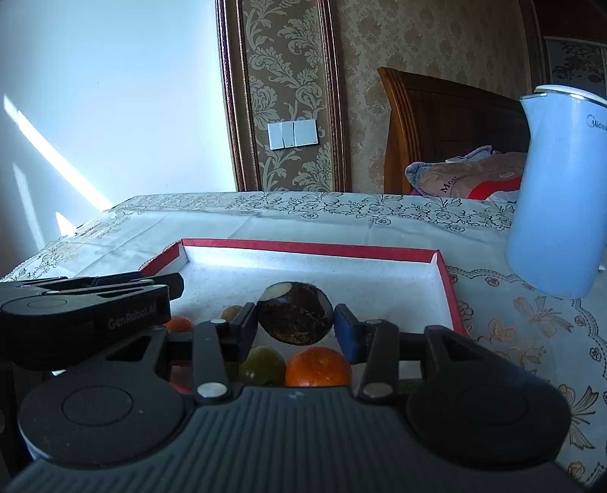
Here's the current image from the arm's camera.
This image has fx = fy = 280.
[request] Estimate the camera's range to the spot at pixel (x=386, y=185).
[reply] 46.5 in
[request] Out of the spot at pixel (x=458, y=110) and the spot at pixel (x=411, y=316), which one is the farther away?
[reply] The spot at pixel (x=458, y=110)
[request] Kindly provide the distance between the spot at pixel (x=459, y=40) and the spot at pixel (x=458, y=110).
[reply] 20.2 in
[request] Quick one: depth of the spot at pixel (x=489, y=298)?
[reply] 9.4 in
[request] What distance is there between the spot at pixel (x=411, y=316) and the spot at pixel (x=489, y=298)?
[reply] 3.8 in
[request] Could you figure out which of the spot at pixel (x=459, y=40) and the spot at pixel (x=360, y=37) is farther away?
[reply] The spot at pixel (x=459, y=40)
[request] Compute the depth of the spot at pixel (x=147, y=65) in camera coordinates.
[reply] 27.3 in
